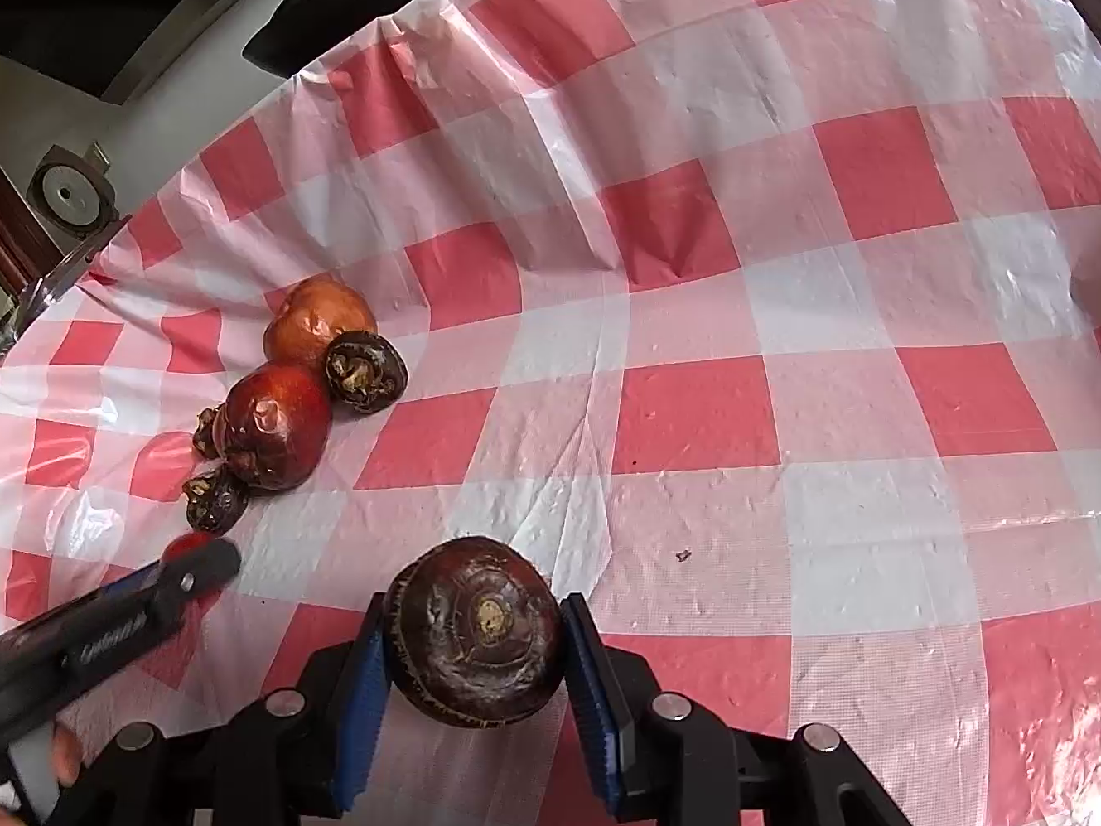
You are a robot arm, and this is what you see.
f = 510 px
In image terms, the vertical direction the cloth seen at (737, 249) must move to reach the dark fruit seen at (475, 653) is down.
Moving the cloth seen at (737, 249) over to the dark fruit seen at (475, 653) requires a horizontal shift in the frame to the left.
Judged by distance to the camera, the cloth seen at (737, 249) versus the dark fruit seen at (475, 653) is farther.
